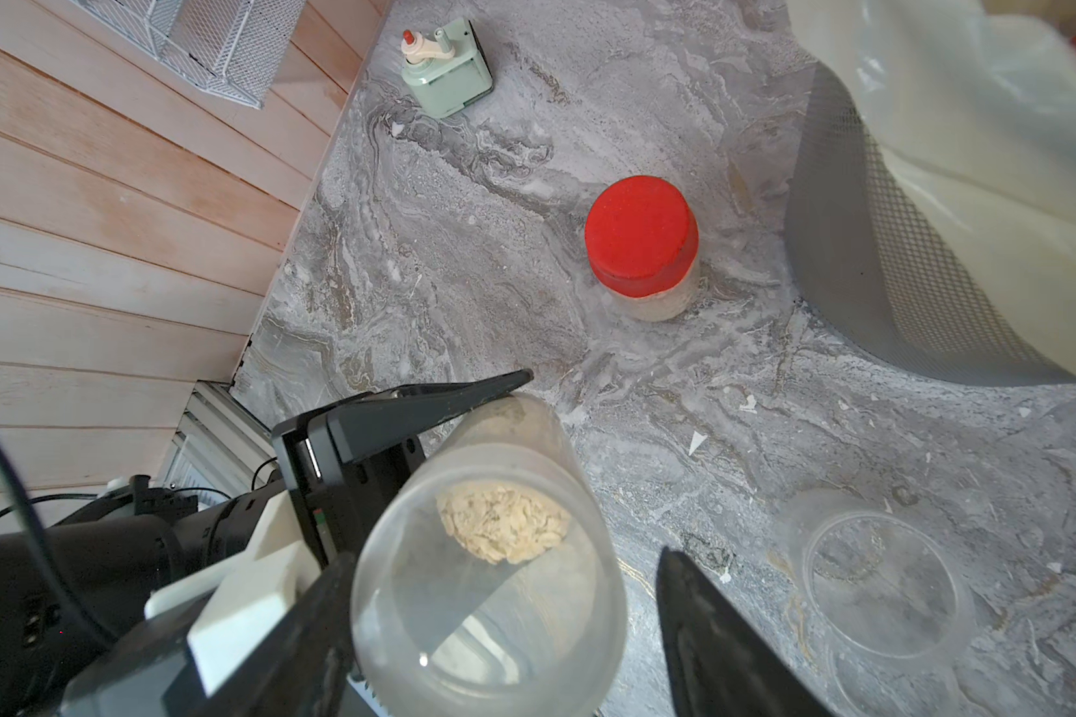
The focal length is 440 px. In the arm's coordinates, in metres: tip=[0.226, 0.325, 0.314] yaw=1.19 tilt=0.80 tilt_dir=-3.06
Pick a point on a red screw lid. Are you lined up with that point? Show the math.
Red screw lid: pixel (641, 236)
Spot straight below the gripper: (669, 480)
Offset right in the picture ≈ 0.008 m, ignoring height (the point only appears left of the landing spot because of the viewpoint)
Offset up in the picture ≈ 0.144 m
Picture right, in the arm's axes = (cos(yaw), sin(yaw)) = (cos(1.19), sin(1.19)) = (0.372, 0.928)
Picture up, in the arm's axes = (-sin(yaw), cos(yaw)) = (-0.928, 0.372)
Move = offset right × picture right + offset up × picture up = 0.008 × (0.372, 0.928) + 0.144 × (-0.928, 0.372) = (-0.131, 0.061) m
Goal = tip + move = (0.226, 0.325) + (-0.131, 0.061) = (0.095, 0.386) m
Distance to move = √((-0.131)² + 0.061²) = 0.145 m
Lined up (within 0.02 m)? 0.145 ≥ 0.02, so no
